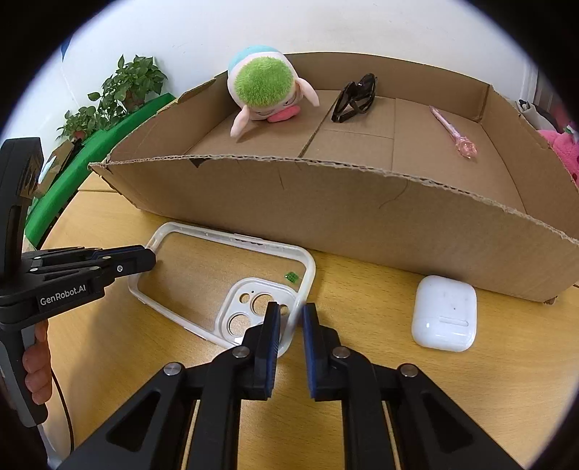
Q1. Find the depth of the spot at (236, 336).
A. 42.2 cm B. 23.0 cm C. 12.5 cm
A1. C.

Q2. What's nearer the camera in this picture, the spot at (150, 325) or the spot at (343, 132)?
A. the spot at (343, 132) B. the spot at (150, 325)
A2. B.

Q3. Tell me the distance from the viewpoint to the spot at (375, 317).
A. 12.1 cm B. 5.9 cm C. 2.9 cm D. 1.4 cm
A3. A.

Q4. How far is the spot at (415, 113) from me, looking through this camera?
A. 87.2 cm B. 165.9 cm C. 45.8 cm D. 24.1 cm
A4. D.

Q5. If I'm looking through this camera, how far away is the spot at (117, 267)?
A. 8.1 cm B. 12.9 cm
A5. B.

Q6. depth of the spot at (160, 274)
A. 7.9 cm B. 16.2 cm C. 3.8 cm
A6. B.

